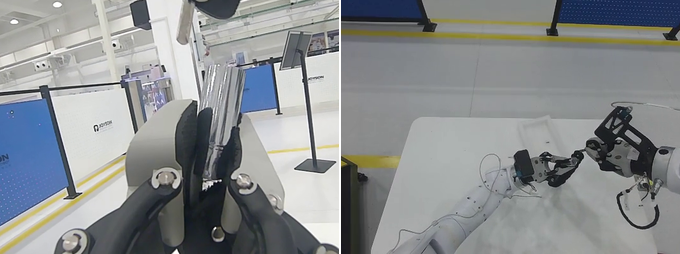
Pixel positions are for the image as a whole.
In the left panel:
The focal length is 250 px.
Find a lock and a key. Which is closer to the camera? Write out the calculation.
Lock: at (220, 121), depth ≈ 11.2 cm
Key: at (185, 23), depth ≈ 13.7 cm
Depths: 11.2 < 13.7
Closer to the camera: lock
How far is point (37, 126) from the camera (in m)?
2.394
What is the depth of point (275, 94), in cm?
493.5
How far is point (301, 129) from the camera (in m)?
3.652
